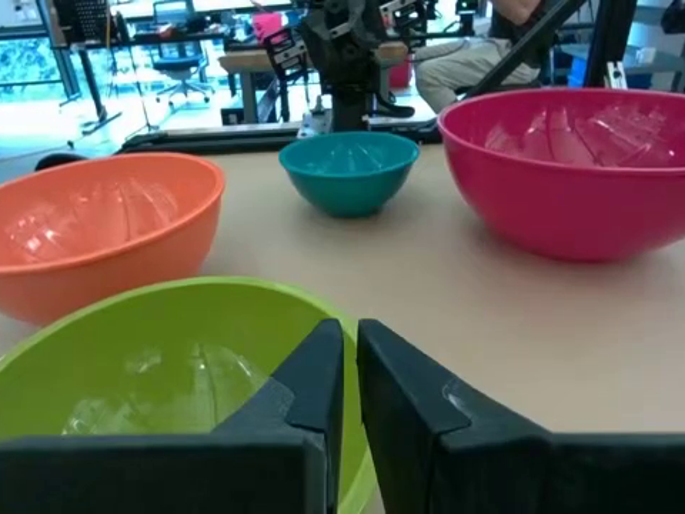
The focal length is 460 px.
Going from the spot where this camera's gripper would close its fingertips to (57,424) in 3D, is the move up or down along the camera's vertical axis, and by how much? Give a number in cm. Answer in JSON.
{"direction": "down", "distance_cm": 6.7}

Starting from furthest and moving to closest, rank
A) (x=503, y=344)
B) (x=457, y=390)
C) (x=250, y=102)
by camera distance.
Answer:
(x=250, y=102) → (x=503, y=344) → (x=457, y=390)

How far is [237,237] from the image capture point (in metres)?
0.450

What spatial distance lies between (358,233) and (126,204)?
220mm

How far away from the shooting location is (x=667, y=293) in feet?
1.183

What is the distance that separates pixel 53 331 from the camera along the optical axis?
0.224 meters

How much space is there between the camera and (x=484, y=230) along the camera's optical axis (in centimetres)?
45.1

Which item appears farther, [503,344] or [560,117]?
[560,117]

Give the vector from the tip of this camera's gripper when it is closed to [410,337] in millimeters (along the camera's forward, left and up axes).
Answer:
(218, -45, -37)

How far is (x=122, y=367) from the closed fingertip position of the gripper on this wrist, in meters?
0.200

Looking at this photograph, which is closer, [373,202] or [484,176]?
[484,176]

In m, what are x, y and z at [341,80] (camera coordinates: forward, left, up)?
(0.625, 0.002, 0.238)

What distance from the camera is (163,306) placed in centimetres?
26.2

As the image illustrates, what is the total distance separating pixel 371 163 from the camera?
1.755ft

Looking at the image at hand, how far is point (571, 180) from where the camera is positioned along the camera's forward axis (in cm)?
32.0

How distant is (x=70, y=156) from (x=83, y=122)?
1.939 meters

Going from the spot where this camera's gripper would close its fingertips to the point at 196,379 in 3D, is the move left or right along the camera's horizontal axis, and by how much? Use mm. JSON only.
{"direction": "left", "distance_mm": 89}

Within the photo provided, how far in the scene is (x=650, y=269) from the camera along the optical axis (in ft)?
1.272

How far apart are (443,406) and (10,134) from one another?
258.8cm

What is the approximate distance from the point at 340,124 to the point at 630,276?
0.421 meters

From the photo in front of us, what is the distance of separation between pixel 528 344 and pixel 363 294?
0.124 meters

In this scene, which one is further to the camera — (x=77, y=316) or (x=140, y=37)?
(x=140, y=37)

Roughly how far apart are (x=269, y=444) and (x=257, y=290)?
229 millimetres

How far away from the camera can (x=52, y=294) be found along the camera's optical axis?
271 millimetres

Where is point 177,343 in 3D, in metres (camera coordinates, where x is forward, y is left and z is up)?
(0.271, 0.099, -0.052)

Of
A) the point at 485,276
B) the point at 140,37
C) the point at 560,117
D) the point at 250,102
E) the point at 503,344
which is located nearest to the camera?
the point at 503,344

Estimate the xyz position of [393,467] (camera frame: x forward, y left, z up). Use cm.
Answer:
(7.6, -0.8, -3.4)
